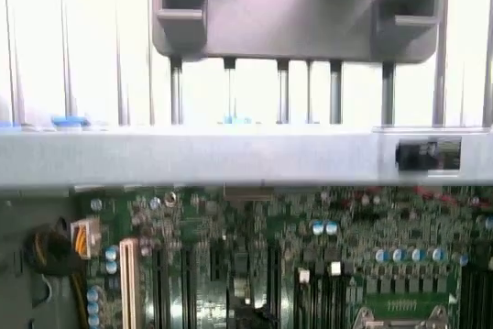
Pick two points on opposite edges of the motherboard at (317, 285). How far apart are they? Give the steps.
True size ≈ 27.5 cm
Opposite edges: (87, 285), (461, 285)
Size in pixels = 461 - 87 = 374 px
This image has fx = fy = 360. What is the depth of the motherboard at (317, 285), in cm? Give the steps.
Depth = focal length * true size / size in pixels = 360 * 27.5 / 374 = 26.5 cm
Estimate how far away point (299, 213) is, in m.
0.259
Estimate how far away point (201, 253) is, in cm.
26.0
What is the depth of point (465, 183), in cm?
10.8
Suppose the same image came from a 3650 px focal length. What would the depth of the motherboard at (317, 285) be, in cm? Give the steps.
Depth = focal length * true size / size in pixels = 3650 * 27.5 / 374 = 268.4 cm
